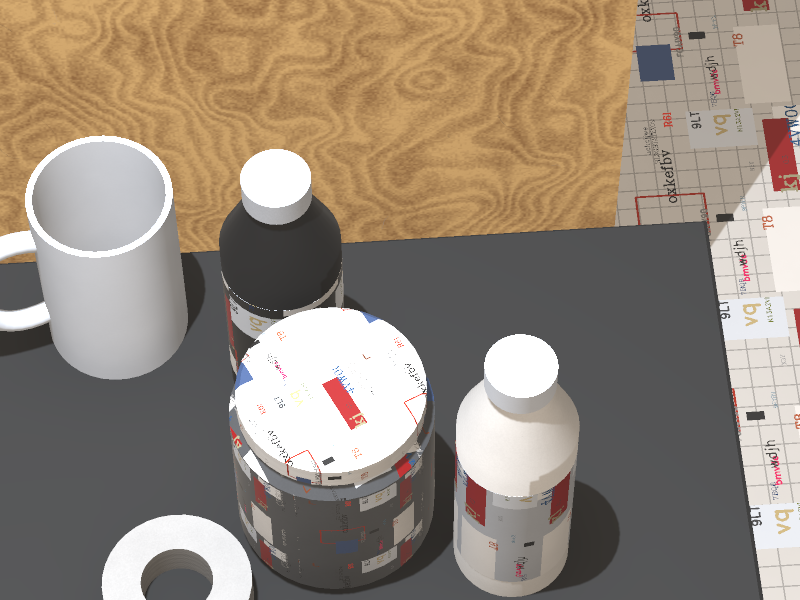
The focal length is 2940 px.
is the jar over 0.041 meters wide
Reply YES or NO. YES
